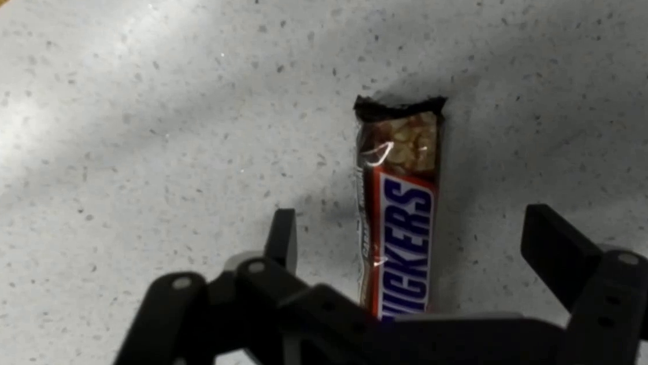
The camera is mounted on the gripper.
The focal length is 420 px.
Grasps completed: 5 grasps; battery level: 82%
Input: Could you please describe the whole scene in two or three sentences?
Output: A wrapped Snickers bar lies on a pale, speckled surface. Two dark gripper fingers reach in from the bottom of the picture, one on each side of the bar. Soft shadows and brighter patches of light fall across the surface.
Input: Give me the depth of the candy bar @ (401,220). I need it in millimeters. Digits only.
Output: 158
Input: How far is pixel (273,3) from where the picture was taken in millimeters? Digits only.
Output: 153
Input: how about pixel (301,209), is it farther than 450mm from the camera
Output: No
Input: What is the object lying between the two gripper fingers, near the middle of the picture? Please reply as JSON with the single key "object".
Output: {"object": "Snickers bar"}
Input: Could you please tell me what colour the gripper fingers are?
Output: The gripper fingers are black.
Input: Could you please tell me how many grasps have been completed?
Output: 5 grasps have been completed.
